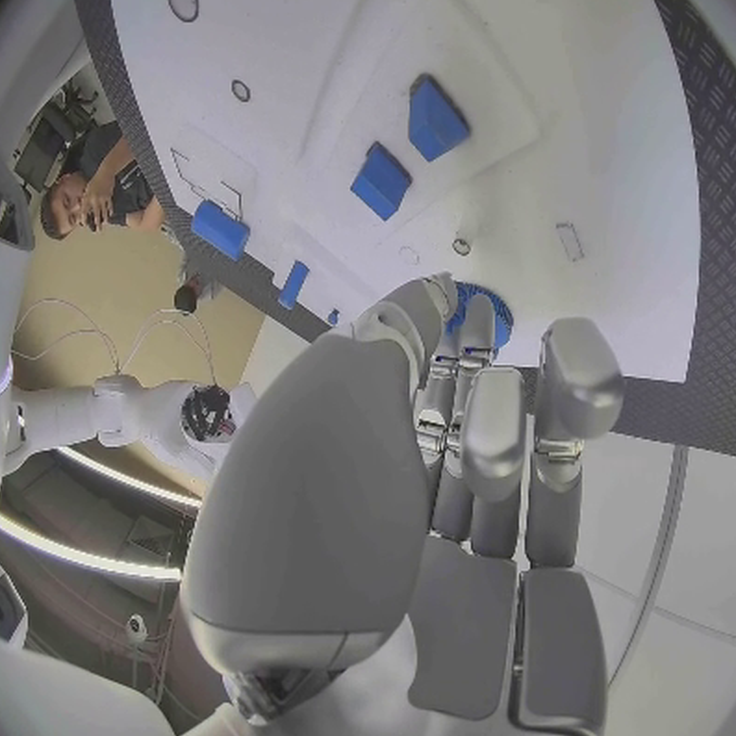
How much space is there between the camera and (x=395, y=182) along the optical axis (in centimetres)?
10.4

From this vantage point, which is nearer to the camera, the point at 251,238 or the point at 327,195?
the point at 327,195

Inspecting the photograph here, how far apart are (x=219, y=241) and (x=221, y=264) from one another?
0.271 meters

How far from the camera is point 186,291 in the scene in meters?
1.771

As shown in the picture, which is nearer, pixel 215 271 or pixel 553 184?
pixel 553 184

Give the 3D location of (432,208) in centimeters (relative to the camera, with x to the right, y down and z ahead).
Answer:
(3.4, -7.0, 12.4)

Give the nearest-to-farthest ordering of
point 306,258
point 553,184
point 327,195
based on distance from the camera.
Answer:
point 553,184, point 327,195, point 306,258

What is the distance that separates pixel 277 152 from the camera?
13.2cm

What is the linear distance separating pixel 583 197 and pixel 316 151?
0.435ft

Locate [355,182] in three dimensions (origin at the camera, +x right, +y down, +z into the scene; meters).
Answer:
(-0.007, -0.067, 0.103)

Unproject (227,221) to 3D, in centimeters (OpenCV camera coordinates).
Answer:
(-14.9, -12.4, 22.8)

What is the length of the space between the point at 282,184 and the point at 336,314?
0.161 meters

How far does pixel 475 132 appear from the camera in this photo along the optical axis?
7.4 centimetres

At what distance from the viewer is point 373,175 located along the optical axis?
99 mm

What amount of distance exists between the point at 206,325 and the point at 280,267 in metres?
2.158

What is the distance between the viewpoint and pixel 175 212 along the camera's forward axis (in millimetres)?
316

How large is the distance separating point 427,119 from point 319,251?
16.0 centimetres

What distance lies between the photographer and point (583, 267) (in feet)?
0.318

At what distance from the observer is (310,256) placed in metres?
0.216

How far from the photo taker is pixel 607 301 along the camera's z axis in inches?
3.96

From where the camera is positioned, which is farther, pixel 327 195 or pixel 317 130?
pixel 327 195

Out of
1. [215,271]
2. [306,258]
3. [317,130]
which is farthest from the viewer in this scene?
[215,271]

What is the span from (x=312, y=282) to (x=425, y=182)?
185 mm
